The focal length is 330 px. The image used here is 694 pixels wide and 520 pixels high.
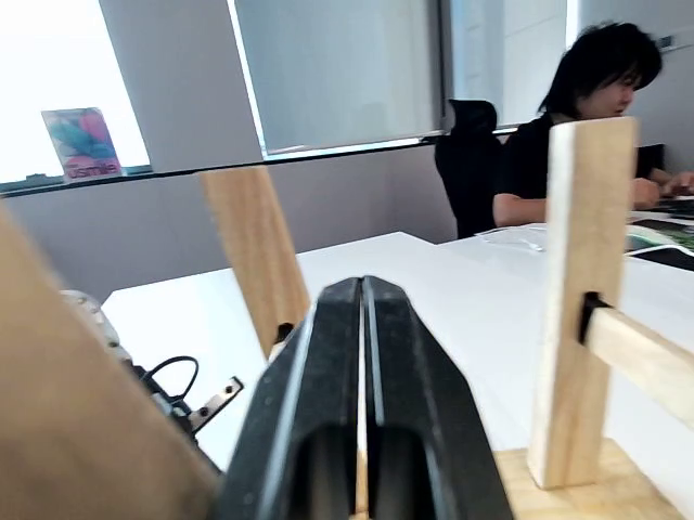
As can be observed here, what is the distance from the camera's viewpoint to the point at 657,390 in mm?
124

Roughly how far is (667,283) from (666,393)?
50.6 centimetres

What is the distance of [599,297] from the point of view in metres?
0.162

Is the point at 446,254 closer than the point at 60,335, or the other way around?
the point at 60,335

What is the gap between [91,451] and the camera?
0.069 metres

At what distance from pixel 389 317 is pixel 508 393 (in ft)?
0.963

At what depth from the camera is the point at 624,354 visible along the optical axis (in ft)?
0.446

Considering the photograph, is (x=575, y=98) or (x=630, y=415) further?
(x=575, y=98)

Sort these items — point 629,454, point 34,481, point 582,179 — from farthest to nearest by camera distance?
point 629,454 > point 582,179 > point 34,481

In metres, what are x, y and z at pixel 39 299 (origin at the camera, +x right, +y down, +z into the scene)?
(-0.066, 0.005, 0.069)

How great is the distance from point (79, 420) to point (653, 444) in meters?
0.347

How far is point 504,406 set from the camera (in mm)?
296

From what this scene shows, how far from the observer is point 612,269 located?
16.4cm

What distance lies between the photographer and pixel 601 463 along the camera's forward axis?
0.219 metres

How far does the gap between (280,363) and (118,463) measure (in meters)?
0.046

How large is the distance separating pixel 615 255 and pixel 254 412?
0.184m

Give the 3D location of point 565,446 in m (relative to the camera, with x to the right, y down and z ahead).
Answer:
(0.128, 0.102, 0.197)

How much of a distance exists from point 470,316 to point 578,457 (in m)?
0.256

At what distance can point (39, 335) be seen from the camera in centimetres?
6.7

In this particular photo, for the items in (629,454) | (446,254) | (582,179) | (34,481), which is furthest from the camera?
(446,254)

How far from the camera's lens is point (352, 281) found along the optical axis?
3.49 inches

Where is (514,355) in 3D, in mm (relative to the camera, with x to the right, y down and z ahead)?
(180, 87, 363)

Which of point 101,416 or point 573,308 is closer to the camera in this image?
point 101,416
